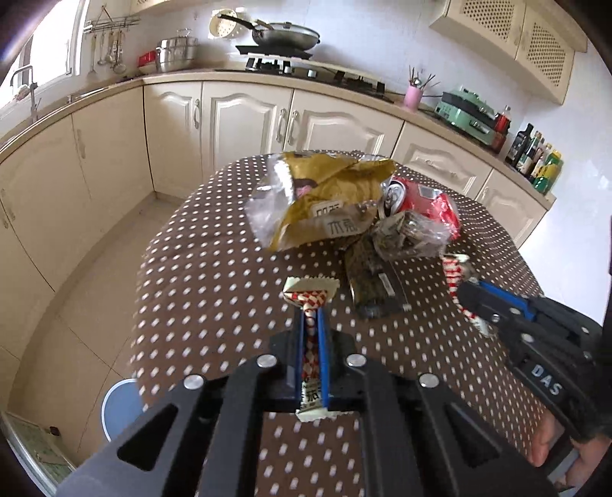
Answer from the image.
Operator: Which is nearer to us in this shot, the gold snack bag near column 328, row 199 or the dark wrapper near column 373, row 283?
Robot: the gold snack bag
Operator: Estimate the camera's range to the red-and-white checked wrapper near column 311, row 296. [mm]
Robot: 125 millimeters
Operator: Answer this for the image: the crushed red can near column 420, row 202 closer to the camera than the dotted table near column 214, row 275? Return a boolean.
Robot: false
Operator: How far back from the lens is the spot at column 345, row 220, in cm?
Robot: 17.8 centimeters
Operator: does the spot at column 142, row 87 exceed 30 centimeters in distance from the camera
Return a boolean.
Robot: true
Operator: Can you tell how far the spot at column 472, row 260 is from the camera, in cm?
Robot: 25.6 centimeters
